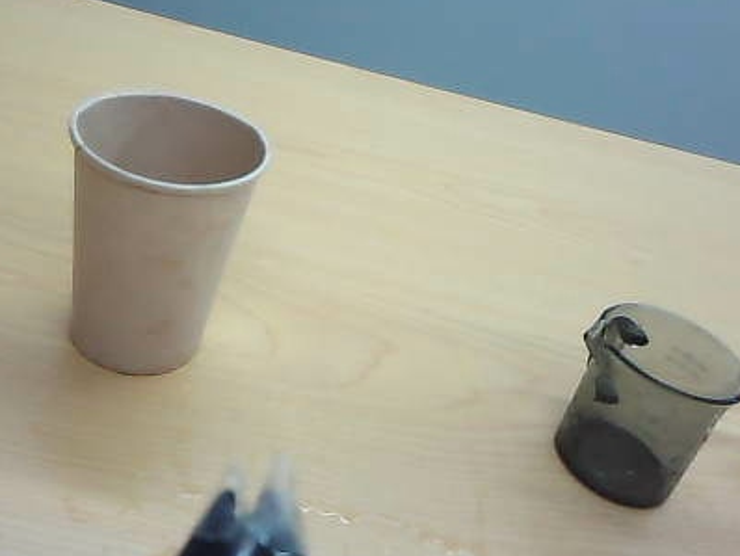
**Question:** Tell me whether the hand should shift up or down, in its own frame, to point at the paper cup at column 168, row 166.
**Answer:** down

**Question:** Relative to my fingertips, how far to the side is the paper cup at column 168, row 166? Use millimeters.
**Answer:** 58 left

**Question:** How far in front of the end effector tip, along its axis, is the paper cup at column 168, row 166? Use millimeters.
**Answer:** 244

